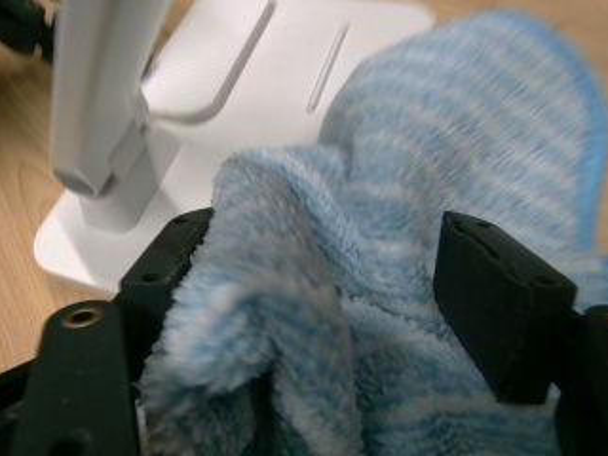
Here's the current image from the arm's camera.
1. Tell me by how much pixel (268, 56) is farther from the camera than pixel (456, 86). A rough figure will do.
58 mm.
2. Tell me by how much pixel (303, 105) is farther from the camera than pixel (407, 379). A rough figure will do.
93 mm.
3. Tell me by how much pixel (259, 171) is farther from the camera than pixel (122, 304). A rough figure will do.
40 mm.
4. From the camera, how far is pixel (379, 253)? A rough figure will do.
113 mm.
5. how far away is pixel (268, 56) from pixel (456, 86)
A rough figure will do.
97 mm.
